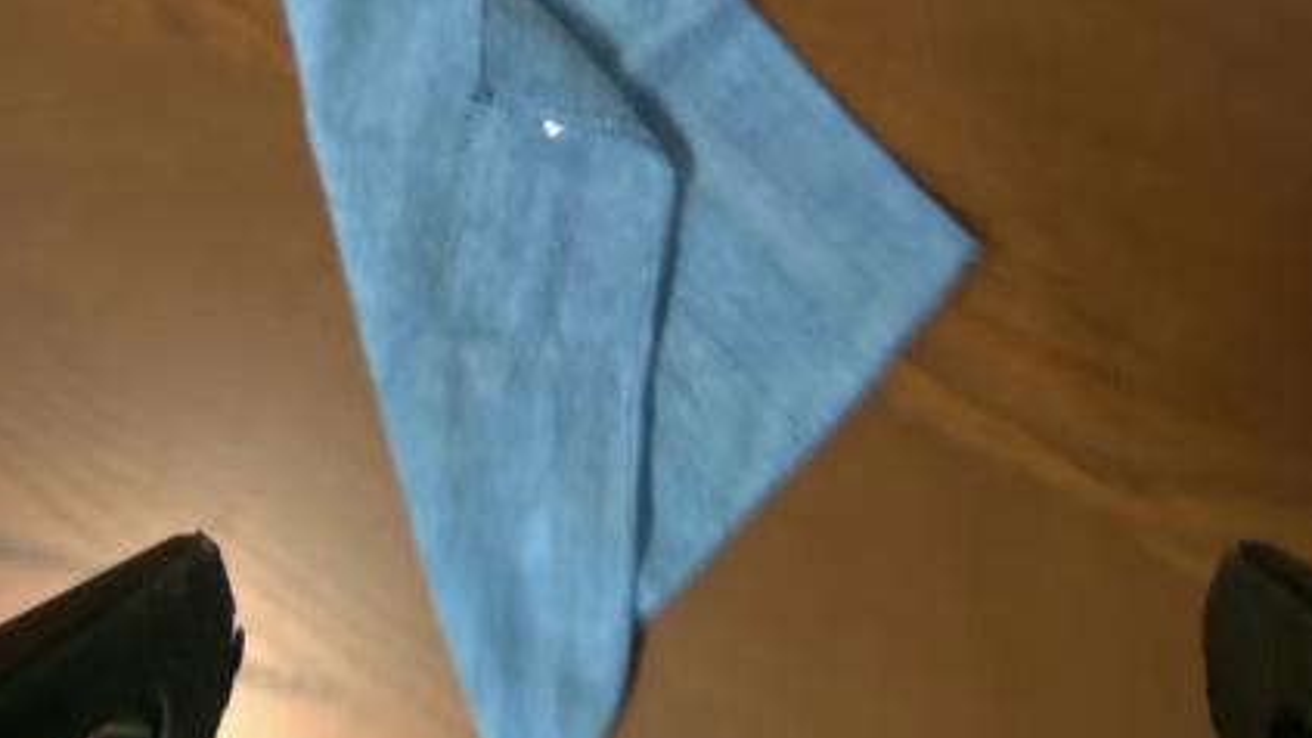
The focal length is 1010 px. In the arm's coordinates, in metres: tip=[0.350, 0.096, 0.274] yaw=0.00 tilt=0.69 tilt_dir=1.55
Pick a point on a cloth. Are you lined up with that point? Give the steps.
Cloth: pixel (656, 258)
Where the gripper would land, going straight down: (689, 546)
Gap right in the picture ≈ -0.014 m
Gap up in the picture ≈ 0.104 m
Picture right, in the arm's axes = (cos(yaw), sin(yaw)) = (cos(0.00), sin(0.00)) = (1.000, 0.000)
Picture up, in the arm's axes = (-sin(yaw), cos(yaw)) = (0.000, 1.000)
Move = gap right × picture right + gap up × picture up = -0.014 × (1.000, 0.000) + 0.104 × (0.000, 1.000) = (-0.014, 0.104) m
Goal = tip + move = (0.350, 0.096) + (-0.014, 0.104) = (0.336, 0.200) m
Distance to move = √((-0.014)² + 0.104²) = 0.105 m
Lined up (within 0.02 m)? 0.105 ≥ 0.02, so no
